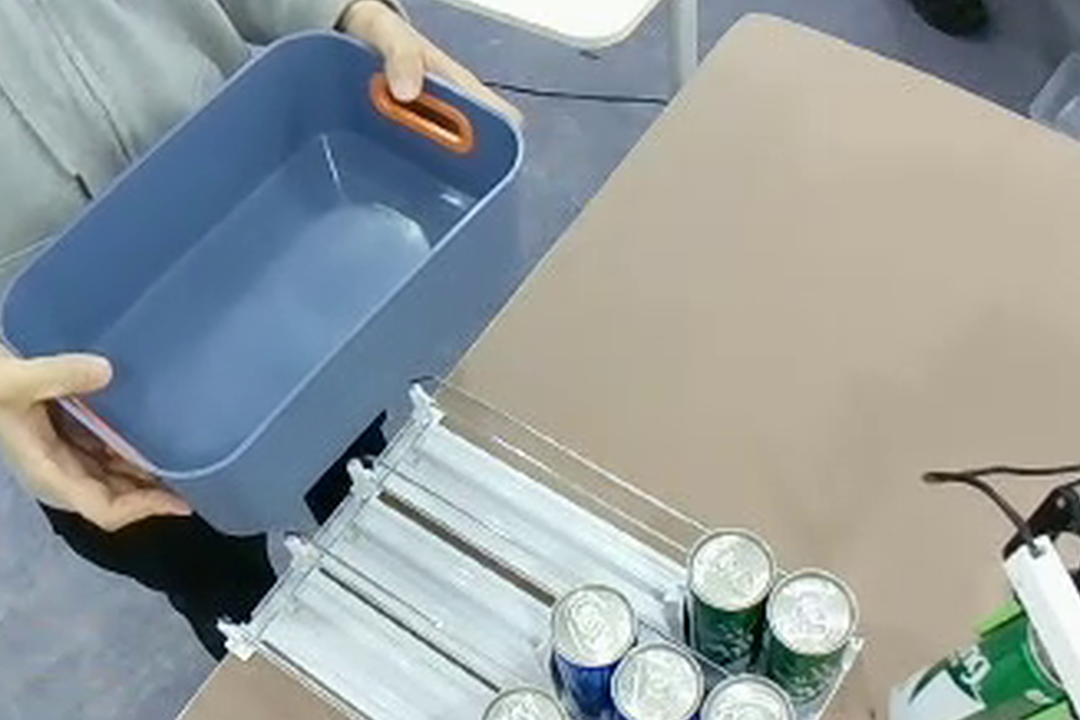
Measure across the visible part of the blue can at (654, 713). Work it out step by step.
Actual size: about 4.6 cm
Opposite edges: (615, 713), (698, 713)
Apparent size = 698 - 615 = 83 px
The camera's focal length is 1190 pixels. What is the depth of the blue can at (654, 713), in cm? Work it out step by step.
Depth = focal length * actual size / apparent size = 1190 * 4.6 / 83 = 66.0 cm
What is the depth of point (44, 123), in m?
0.65
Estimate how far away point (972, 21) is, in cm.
221.6
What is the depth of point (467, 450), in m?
0.90
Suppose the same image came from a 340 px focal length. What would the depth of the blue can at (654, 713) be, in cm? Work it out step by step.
Depth = focal length * actual size / apparent size = 340 * 4.6 / 83 = 18.8 cm
